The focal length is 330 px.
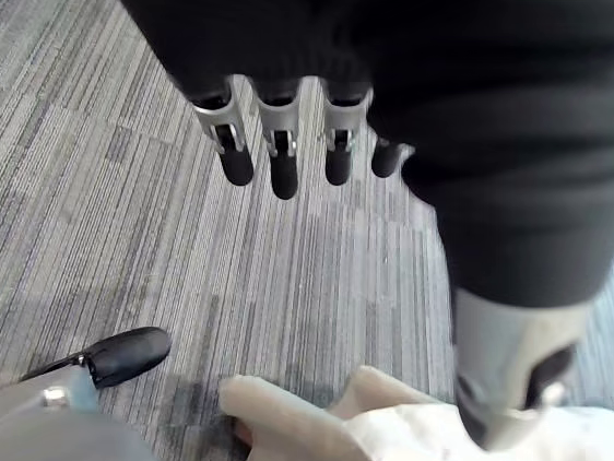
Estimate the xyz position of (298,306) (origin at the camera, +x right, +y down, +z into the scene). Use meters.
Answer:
(-0.015, 0.152, 0.659)

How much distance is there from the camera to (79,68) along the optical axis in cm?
60.3

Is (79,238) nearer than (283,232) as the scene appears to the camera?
Yes

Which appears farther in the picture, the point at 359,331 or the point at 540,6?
the point at 359,331

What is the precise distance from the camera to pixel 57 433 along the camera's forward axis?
0.175 metres

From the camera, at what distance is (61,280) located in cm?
49.5

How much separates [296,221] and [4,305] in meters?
0.484

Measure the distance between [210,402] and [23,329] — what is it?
0.282m

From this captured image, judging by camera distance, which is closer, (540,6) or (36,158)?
(540,6)

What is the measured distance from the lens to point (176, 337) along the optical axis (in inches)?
21.34

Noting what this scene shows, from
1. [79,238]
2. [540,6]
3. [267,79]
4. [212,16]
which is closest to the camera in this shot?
[540,6]

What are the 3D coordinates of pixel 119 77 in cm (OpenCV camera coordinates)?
(-35.0, -28.8, 63.1)

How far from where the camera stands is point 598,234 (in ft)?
0.153

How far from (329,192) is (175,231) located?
1.186 ft

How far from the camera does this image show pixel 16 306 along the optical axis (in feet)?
1.522

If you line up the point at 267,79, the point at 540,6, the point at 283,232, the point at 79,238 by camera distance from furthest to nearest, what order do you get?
the point at 283,232 → the point at 79,238 → the point at 267,79 → the point at 540,6

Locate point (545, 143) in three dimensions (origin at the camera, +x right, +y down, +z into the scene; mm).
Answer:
(33, -12, 44)

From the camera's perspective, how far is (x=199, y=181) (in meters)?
0.641

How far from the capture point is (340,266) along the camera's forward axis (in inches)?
29.08

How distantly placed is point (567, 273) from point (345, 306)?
2.241 ft

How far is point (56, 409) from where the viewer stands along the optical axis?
26.2 centimetres

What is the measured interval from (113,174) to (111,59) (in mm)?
237

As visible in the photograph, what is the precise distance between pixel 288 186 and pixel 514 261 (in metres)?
0.142
